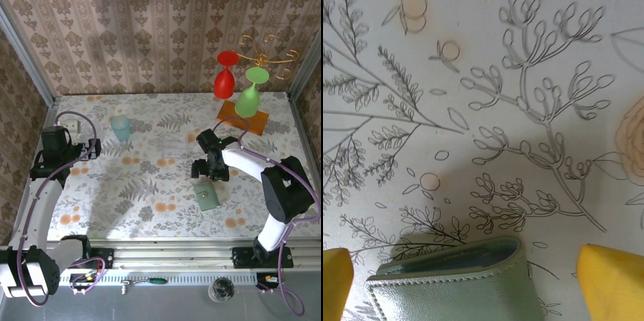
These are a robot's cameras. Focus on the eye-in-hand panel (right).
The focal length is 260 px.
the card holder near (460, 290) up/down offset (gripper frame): Down 3 cm
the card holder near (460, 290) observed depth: 11 cm
